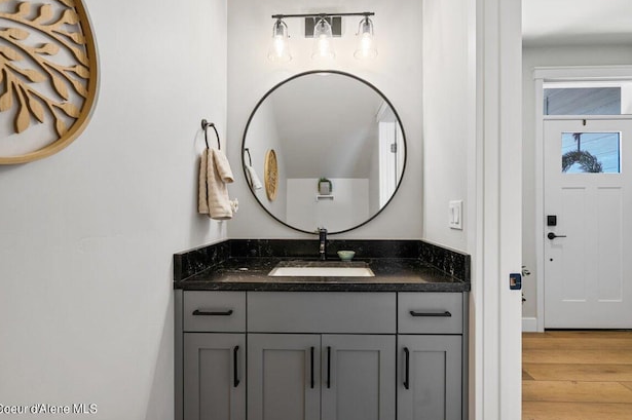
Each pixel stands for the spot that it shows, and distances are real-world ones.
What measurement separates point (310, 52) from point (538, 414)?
2.41 metres

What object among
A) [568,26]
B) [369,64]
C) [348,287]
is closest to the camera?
[348,287]

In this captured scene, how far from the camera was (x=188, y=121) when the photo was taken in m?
1.59

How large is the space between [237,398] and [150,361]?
0.39 metres

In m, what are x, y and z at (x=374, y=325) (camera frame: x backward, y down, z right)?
(-1.46, 0.45, 0.23)

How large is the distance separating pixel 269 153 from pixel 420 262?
107cm

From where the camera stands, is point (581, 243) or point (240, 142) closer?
point (240, 142)

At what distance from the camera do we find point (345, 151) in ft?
7.23

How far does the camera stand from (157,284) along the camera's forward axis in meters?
1.35

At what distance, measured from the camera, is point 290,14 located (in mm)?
2190

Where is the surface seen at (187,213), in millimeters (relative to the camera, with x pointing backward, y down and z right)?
(-1600, 13, -548)

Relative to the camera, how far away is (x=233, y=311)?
1.48 meters

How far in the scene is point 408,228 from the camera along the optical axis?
2.19 meters

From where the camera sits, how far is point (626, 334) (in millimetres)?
3362

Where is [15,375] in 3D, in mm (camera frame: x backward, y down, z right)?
(-802, 352, -638)

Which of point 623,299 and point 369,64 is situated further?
point 623,299

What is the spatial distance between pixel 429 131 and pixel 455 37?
1.84 ft

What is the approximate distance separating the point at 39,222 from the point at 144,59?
65 centimetres

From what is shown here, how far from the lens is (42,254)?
0.86 metres

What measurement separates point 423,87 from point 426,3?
45 cm

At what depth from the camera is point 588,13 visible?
2.90m

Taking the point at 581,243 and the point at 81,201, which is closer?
the point at 81,201

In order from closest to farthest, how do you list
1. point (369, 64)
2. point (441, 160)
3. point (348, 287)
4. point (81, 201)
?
point (81, 201)
point (348, 287)
point (441, 160)
point (369, 64)
